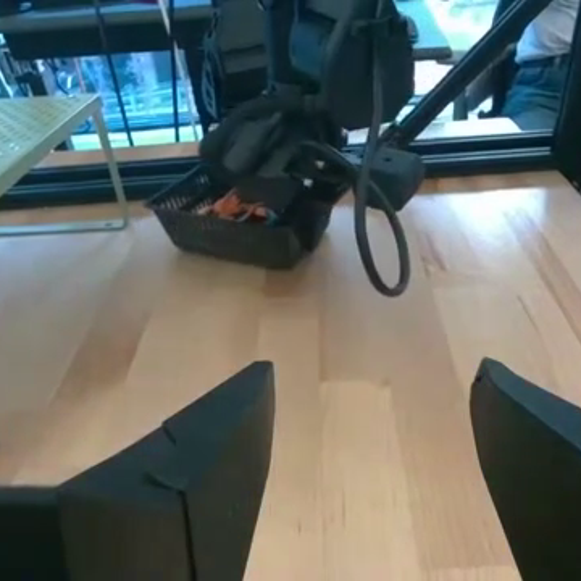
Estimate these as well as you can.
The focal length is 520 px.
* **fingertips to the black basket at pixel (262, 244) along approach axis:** 353 mm
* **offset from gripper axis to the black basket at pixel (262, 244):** 65 mm to the left / 60 mm down
